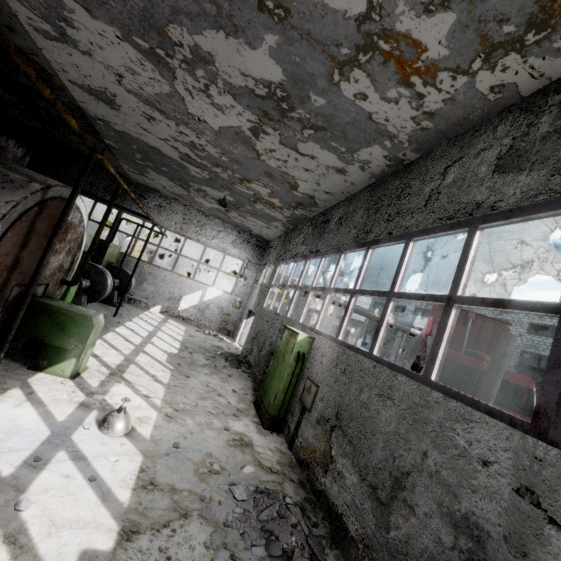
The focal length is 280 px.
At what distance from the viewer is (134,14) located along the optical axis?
506cm

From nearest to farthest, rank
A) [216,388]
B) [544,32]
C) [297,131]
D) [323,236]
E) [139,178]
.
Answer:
1. [544,32]
2. [297,131]
3. [216,388]
4. [323,236]
5. [139,178]

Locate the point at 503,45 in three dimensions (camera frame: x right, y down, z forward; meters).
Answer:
(2.77, -2.92, 3.48)

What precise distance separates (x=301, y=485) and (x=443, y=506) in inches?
114

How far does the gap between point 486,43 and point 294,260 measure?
8.87 metres

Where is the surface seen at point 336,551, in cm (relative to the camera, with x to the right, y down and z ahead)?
(78, 378, 391)

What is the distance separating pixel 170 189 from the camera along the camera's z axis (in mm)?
15625

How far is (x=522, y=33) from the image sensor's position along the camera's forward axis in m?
3.31

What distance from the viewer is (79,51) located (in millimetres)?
6668

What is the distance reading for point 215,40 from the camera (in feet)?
16.3

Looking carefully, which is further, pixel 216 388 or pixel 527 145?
pixel 216 388

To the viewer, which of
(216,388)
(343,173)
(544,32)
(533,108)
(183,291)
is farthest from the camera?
(183,291)

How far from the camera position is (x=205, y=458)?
4.89 meters

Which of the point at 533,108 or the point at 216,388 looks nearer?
the point at 533,108

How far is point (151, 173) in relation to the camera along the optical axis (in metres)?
13.9

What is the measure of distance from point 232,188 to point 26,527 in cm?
1103

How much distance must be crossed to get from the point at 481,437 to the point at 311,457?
3.48 meters

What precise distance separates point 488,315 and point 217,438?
102 ft

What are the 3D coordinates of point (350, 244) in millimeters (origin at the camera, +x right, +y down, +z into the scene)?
(1842, -962, 7414)

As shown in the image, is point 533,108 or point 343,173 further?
point 343,173

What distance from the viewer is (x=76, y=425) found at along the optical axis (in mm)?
4488

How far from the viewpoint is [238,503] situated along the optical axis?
162 inches

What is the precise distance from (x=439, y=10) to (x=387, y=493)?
19.9ft
